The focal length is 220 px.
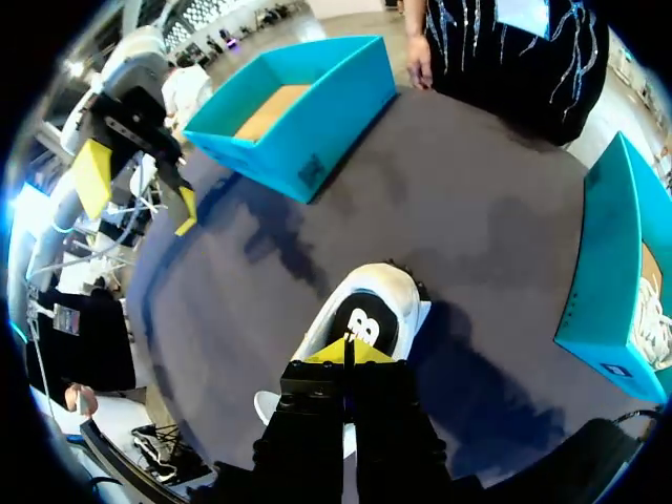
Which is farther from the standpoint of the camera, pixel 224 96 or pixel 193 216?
pixel 224 96

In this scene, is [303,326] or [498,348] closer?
[498,348]

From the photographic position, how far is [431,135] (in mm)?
304

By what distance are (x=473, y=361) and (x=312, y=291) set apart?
22.6cm

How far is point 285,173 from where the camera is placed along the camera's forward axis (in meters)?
0.258

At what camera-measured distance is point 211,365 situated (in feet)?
1.021

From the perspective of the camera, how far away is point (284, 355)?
279 mm

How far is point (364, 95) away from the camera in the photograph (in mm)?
285

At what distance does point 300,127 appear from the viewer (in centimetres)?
23.2

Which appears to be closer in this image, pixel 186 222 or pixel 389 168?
pixel 186 222

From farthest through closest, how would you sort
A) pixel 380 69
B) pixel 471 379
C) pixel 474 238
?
1. pixel 380 69
2. pixel 474 238
3. pixel 471 379

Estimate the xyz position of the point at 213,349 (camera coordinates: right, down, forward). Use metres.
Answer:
(-0.247, 0.164, 0.318)

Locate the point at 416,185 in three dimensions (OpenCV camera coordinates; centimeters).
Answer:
(9.1, -10.2, 28.9)

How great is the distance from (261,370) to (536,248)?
0.427 metres

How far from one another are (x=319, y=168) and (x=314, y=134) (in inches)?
2.22

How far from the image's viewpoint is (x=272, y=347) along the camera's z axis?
0.288 metres

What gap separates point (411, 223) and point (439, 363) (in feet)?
0.591

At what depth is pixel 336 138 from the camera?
29.5 centimetres

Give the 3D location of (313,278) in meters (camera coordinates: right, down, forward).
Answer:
(-0.051, 0.028, 0.297)

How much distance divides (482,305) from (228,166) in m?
0.542

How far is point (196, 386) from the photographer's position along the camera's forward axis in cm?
31.1

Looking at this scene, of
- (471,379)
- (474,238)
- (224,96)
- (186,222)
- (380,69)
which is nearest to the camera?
(186,222)

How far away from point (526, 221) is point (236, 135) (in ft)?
2.120
